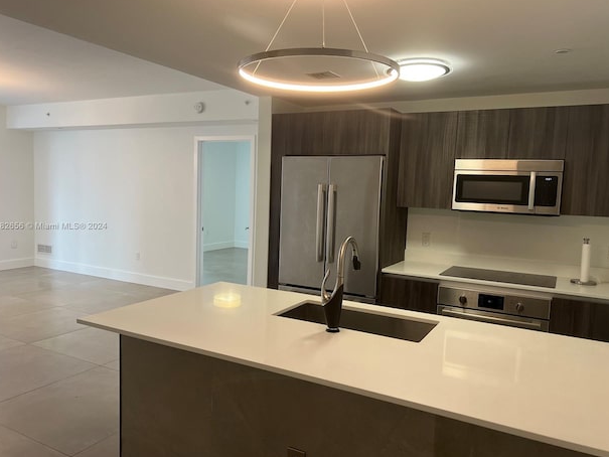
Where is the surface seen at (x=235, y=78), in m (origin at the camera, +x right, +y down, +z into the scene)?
(-0.55, -1.20, 3.72)

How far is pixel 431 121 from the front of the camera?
3915mm

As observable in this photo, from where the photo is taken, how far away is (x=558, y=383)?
165cm

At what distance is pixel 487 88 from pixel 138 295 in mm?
5027

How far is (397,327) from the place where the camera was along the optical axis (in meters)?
2.45

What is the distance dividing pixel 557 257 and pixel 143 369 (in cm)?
333

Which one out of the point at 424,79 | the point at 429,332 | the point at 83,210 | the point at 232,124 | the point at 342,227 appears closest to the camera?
the point at 429,332

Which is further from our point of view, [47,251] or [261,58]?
[47,251]

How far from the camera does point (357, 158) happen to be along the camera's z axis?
3.88 metres

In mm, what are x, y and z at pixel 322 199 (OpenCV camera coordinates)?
(154, -245, 3989)

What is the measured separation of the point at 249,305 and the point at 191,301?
0.33 metres

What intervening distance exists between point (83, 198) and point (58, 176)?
29.1 inches

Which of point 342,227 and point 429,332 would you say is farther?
point 342,227

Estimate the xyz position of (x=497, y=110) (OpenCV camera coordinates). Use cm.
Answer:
(150, -92, 365)

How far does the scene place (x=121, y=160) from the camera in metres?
7.12

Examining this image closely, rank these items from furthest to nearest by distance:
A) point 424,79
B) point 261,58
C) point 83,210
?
point 83,210, point 424,79, point 261,58

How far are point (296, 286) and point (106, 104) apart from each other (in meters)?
4.32

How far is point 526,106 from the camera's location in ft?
13.0

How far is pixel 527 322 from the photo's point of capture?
337cm

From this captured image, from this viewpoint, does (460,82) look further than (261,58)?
Yes

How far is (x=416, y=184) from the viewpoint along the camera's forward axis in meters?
4.02

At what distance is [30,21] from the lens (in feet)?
8.20

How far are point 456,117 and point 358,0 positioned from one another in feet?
6.41
